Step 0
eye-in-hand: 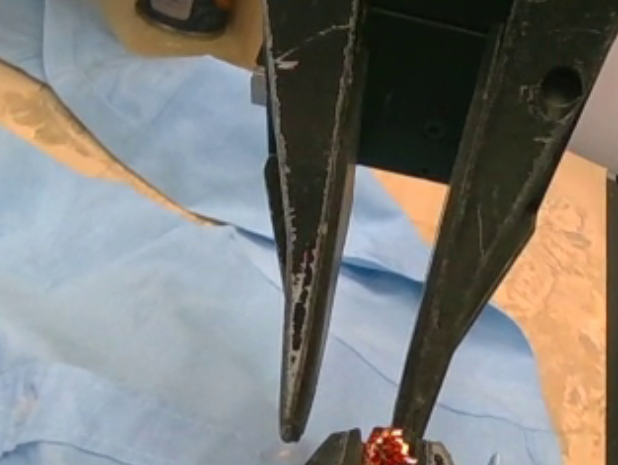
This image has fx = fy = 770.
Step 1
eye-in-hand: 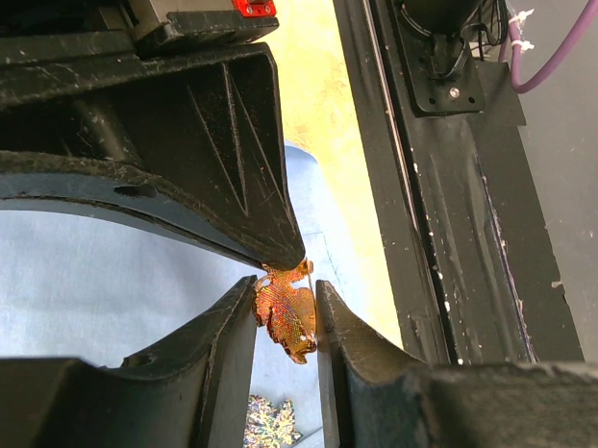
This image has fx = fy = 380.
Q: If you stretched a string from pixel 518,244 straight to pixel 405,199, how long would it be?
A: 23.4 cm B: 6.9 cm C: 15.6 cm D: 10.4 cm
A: D
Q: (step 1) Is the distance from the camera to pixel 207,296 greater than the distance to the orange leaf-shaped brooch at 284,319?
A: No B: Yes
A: B
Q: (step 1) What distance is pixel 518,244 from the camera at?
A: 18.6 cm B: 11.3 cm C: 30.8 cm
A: C
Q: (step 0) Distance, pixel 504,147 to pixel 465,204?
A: 1.3 cm.
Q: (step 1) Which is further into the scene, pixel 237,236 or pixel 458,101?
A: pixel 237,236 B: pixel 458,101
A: B
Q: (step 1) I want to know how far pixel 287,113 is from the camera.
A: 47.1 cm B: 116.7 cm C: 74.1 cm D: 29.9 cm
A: D
